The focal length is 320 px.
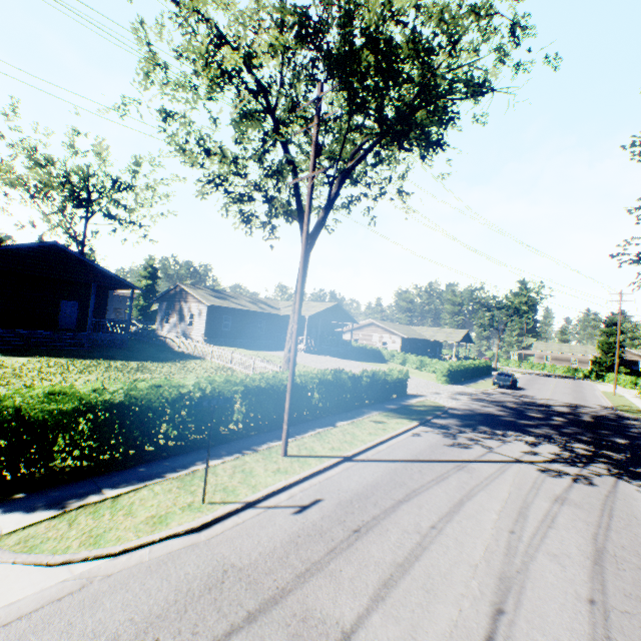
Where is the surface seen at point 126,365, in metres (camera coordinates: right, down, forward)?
(-11.30, 2.60, 18.69)

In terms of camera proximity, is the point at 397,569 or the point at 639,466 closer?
the point at 397,569

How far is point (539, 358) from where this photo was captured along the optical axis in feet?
250

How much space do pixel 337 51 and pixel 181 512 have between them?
16803mm

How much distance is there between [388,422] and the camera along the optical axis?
50.0 ft

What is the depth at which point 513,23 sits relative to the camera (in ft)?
41.1

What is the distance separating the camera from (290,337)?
1689 centimetres

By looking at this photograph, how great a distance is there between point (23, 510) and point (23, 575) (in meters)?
1.92

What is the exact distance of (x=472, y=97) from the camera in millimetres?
15891

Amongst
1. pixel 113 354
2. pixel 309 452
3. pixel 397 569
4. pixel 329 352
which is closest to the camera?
pixel 397 569

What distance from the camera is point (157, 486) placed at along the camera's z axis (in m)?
7.52

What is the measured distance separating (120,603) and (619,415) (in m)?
31.9

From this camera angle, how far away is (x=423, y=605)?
4.99m

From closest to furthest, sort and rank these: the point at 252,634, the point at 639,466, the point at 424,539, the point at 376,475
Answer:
the point at 252,634 < the point at 424,539 < the point at 376,475 < the point at 639,466

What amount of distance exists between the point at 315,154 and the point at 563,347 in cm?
8819

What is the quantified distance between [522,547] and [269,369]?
15923 mm

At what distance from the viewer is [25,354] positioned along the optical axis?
1733cm

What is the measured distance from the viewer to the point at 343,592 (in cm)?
510

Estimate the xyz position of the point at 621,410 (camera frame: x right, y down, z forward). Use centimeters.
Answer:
(2434, 725, 2592)

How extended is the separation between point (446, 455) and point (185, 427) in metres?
9.13

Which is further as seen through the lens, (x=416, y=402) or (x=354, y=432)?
(x=416, y=402)

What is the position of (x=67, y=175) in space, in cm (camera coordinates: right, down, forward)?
(-2939, -1682, 3725)

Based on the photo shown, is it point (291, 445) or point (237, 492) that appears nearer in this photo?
point (237, 492)
